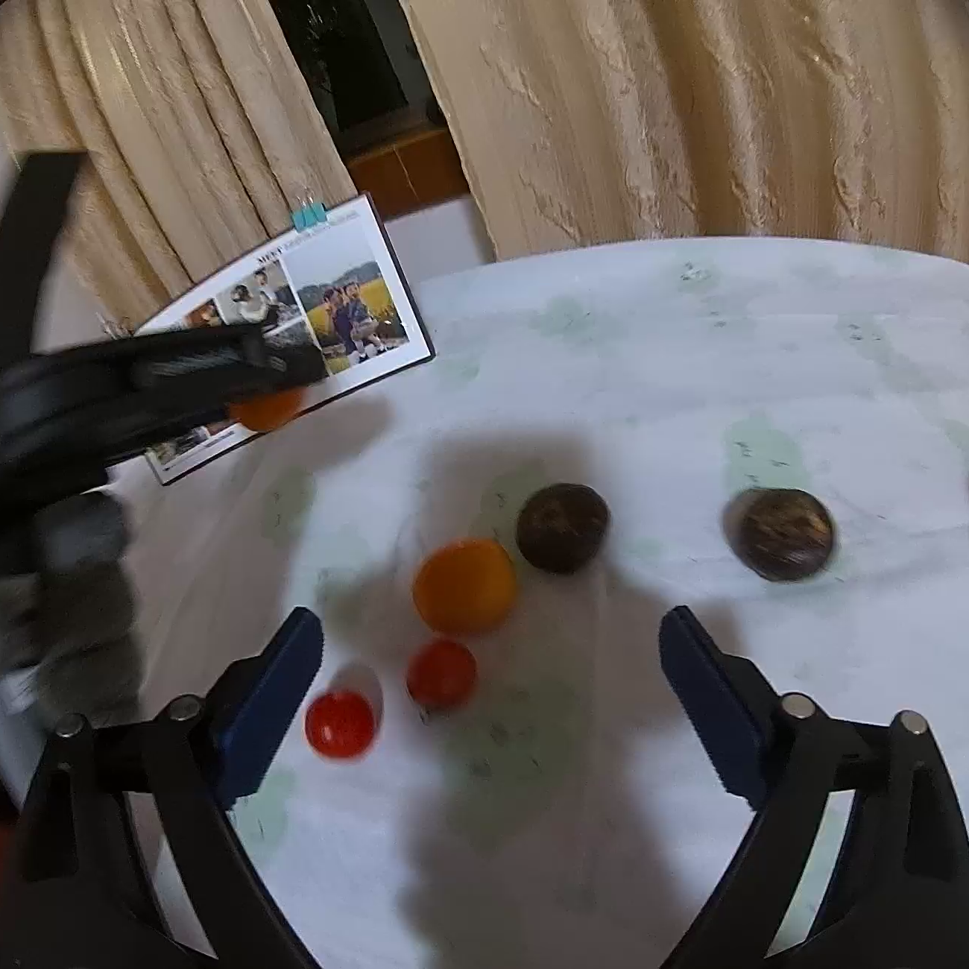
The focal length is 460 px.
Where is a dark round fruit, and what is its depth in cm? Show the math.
Pixel: (564, 519)
Edge pixels: (550, 572), (572, 484)
Apparent size = √((572 − 550)² + (572 − 484)²) = 91 px
Physical size ≈ 3.7 cm
Depth = focal length × physical size / apparent size = 460 × 3.7 / 91 = 18.7 cm
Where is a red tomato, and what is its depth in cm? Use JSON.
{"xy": [341, 721], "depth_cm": 14.6}
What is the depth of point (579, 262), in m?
0.354
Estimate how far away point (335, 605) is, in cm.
21.2
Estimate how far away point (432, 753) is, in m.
0.151
